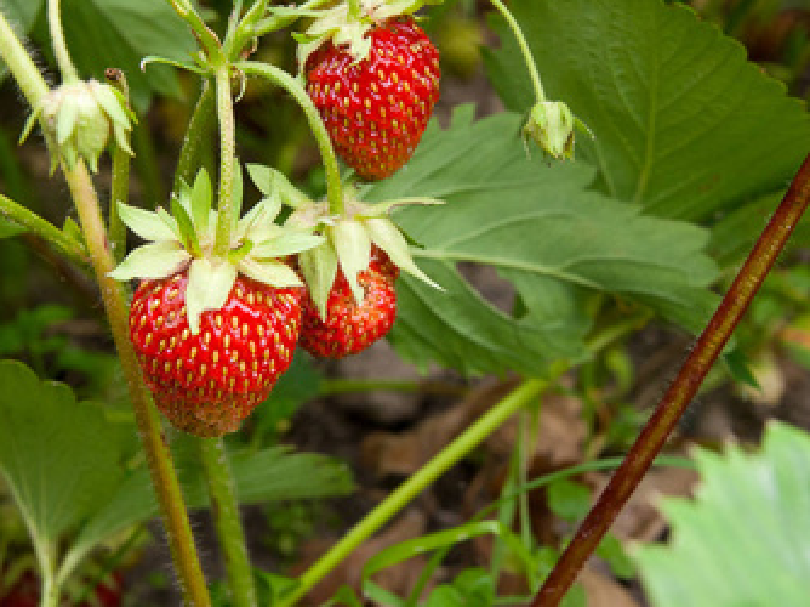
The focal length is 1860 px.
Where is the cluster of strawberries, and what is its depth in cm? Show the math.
Pixel: (272, 268)
Edges: (166, 413), (432, 44)
Size in the image = √((432 - 166)² + (413 - 44)²) = 455 px
Physical size ≈ 5.9 cm
Depth = focal length · physical size / size in the image = 1860 · 5.9 / 455 = 24.1 cm
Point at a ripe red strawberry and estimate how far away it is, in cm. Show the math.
Pixel: (214, 350)
Edges: (144, 367), (299, 326)
Size in the image = √((299 - 144)² + (367 - 326)²) = 160 px
Physical size ≈ 2.0 cm
Depth = focal length · physical size / size in the image = 1860 · 2.0 / 160 = 23.2 cm
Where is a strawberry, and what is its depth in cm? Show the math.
Pixel: (212, 307)
Edges: (204, 173), (214, 435)
Size in the image = √((214 - 204)² + (435 - 173)²) = 262 px
Physical size ≈ 3.3 cm
Depth = focal length · physical size / size in the image = 1860 · 3.3 / 262 = 23.4 cm
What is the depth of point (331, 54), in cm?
25.5
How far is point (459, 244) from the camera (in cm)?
32.9
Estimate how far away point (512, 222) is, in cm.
32.9
